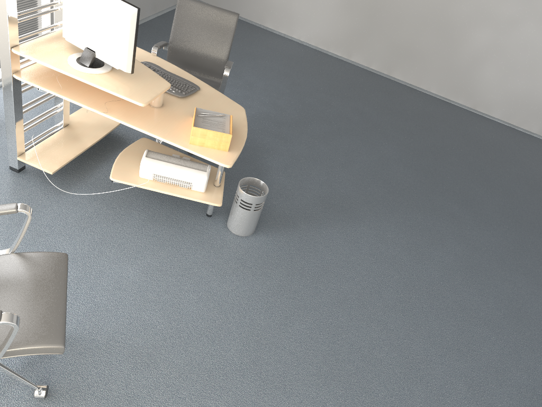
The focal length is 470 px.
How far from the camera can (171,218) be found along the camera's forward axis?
128 inches

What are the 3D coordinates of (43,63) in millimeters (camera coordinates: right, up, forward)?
(-1267, 776, 2611)

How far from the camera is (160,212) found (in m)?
3.25

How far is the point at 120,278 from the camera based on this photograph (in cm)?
274

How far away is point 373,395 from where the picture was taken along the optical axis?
2.61m

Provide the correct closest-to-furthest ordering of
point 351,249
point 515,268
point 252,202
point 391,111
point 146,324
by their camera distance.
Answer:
point 146,324, point 252,202, point 351,249, point 515,268, point 391,111

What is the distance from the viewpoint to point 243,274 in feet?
9.95

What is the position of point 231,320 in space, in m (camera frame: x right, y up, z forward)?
(-0.23, -0.68, 2.73)

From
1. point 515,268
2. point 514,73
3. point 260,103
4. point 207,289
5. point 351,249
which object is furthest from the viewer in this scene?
point 514,73

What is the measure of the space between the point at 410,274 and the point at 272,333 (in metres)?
1.29

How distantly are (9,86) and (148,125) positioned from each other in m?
0.88

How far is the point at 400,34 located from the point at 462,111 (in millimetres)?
1339

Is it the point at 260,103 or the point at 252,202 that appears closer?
the point at 252,202

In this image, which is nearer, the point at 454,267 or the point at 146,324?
the point at 146,324

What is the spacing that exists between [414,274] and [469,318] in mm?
475

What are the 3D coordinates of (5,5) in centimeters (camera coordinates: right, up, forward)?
(-141, 105, 249)

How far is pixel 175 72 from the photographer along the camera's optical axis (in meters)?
3.31

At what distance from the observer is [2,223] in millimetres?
2807

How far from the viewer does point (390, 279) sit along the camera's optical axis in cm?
338

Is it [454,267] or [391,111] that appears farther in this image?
[391,111]

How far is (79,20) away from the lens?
2635 mm

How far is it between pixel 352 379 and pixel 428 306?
94 cm

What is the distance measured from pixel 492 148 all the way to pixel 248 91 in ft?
10.0
